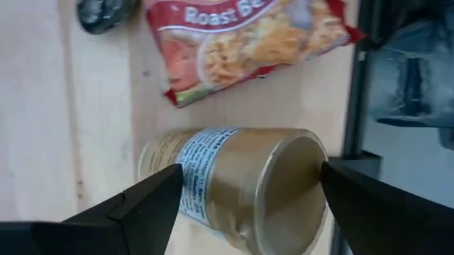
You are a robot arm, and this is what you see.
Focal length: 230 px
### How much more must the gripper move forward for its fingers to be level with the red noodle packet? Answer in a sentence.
Counting only the direction the gripper points, the red noodle packet is ahead of the jaw tips by 5.9 cm.

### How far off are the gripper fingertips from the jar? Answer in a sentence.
From the end effector fingertips to the jar it is 2.3 cm.

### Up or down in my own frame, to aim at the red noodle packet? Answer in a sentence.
To point right at the red noodle packet, the image-frame shift for the gripper is up.

